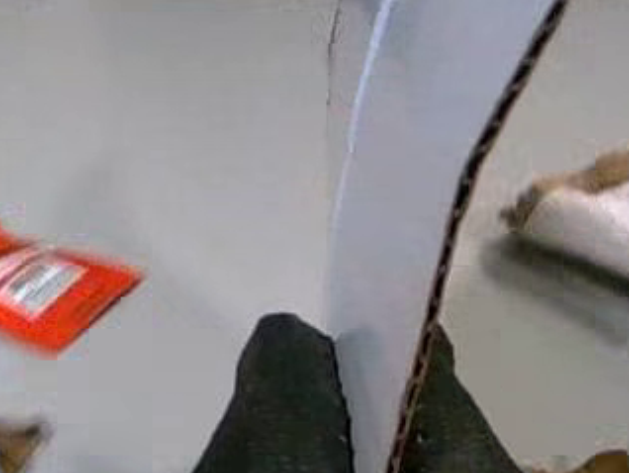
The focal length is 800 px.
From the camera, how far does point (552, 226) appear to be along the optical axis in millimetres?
282

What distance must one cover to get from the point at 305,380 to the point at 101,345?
0.649 feet

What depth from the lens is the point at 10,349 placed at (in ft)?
0.844

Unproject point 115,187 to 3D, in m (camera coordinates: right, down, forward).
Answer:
(-0.089, -0.022, 0.353)

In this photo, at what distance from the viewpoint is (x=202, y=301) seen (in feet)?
0.909

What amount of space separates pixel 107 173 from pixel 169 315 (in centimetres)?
11.9

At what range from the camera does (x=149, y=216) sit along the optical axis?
329 millimetres

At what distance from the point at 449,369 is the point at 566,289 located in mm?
219

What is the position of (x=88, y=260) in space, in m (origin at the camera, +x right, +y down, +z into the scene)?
(-0.085, 0.009, 0.295)

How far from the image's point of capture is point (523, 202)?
295 mm

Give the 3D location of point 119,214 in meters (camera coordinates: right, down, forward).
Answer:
(-0.082, -0.009, 0.331)

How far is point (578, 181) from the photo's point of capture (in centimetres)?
29.1

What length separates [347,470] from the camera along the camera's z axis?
0.221 ft

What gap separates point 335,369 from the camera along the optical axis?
82mm

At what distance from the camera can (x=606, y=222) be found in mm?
266
